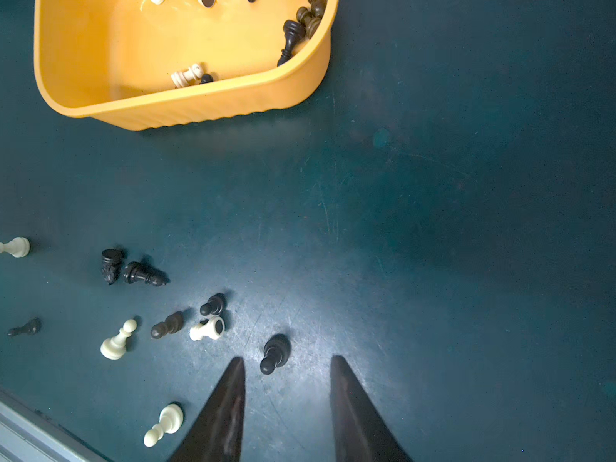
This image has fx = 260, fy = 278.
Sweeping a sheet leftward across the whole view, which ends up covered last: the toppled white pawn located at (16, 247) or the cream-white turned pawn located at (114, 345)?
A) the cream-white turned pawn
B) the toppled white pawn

B)

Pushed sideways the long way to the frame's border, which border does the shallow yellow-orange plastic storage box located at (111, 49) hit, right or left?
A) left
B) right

B)

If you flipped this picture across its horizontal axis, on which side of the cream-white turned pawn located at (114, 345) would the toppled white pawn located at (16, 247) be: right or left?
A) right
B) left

B)

